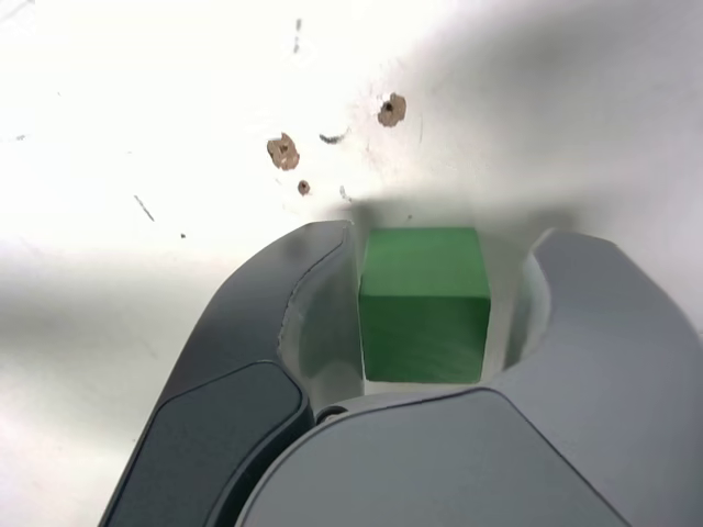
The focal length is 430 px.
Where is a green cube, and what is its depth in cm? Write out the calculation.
Location: (425, 304)
Endpoints: (359, 305), (490, 305)
Apparent span = 490 - 359 = 131 px
True span ≈ 3.6 cm
Depth = focal length × true span / apparent span = 430 × 3.6 / 131 = 11.8 cm
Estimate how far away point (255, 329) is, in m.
0.082
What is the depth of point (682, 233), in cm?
14.6
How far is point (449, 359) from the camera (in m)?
0.125
